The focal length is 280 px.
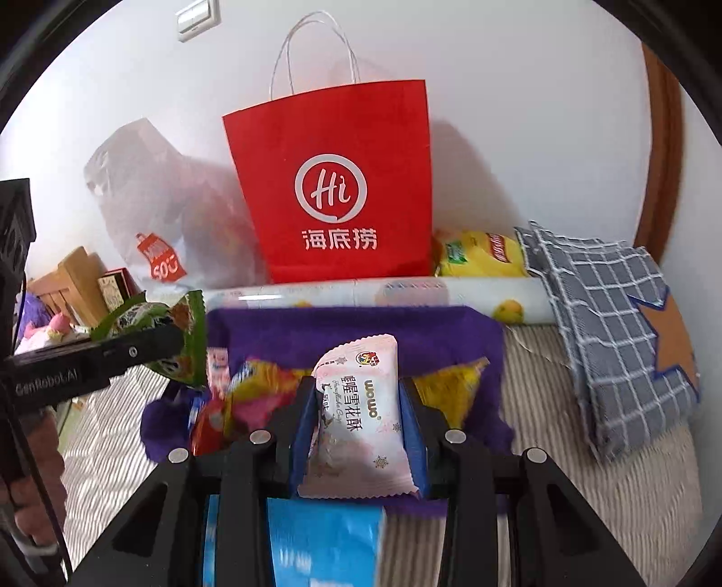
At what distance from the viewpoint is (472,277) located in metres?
0.318

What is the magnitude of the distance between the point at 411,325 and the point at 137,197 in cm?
39.1

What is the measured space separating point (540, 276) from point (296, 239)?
32.1 centimetres

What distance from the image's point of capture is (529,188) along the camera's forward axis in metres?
0.346

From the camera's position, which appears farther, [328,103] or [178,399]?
[178,399]

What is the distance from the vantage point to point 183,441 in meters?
0.233

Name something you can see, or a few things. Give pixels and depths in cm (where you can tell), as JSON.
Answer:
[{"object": "checked cloth", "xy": [608, 325]}, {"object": "yellow bag", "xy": [478, 252], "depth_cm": 35.6}, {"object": "pink-white snack packet", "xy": [358, 401], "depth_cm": 10.9}]

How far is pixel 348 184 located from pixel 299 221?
0.263 feet

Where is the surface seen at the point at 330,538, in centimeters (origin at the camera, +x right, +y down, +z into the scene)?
(-1.5, 13.4, 12.6)

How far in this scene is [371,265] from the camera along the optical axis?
1.135 feet

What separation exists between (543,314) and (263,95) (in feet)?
1.645

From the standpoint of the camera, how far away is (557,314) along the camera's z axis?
0.865 ft

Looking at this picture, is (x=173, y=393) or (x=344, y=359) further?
(x=173, y=393)

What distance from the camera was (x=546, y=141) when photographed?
287mm

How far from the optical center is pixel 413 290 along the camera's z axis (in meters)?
0.310

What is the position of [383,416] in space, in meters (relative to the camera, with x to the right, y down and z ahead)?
(0.011, 0.041, 0.106)

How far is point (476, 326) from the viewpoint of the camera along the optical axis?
0.904 feet

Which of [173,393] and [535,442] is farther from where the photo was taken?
[173,393]
